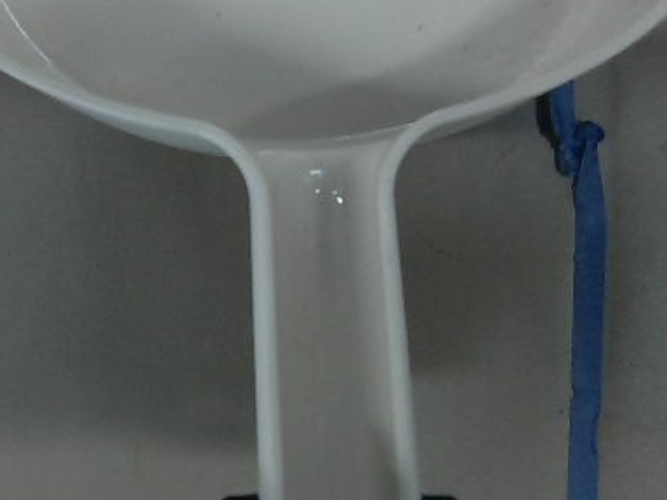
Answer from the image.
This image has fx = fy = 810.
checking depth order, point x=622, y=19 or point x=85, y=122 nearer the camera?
point x=622, y=19
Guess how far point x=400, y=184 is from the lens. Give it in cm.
~27.0cm
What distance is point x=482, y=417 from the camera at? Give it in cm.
~27.5cm
